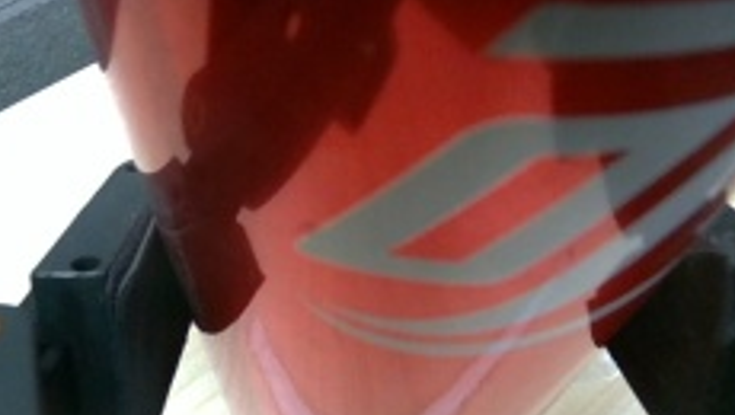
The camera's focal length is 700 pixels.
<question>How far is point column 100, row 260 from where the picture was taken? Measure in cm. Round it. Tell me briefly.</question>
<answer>The camera sees point column 100, row 260 at a depth of 7 centimeters.</answer>
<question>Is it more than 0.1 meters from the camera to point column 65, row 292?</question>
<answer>no</answer>
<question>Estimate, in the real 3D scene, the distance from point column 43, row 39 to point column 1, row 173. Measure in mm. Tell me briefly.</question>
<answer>The 3D distance between point column 43, row 39 and point column 1, row 173 comes to 1198 millimeters.</answer>
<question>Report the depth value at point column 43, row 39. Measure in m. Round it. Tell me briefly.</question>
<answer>Along the camera's viewing axis, point column 43, row 39 is 1.43 meters out.</answer>
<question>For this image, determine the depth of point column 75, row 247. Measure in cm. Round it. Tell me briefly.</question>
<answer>Point column 75, row 247 lies at roughly 8 centimeters from the camera.</answer>
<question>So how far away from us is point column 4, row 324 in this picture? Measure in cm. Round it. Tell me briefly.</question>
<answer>The distance between the lens and point column 4, row 324 is 7 centimeters.</answer>
